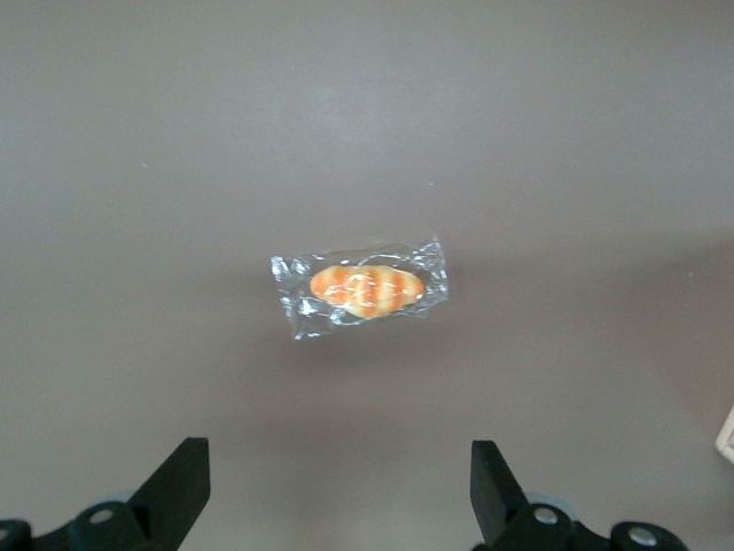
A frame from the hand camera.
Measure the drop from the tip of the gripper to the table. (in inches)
About 15.2 inches.
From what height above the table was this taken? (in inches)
About 21.0 inches.
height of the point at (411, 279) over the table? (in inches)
About 0.9 inches.
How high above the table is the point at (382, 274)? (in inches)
About 1.1 inches.
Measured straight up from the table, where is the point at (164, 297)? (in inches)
About 0.0 inches.
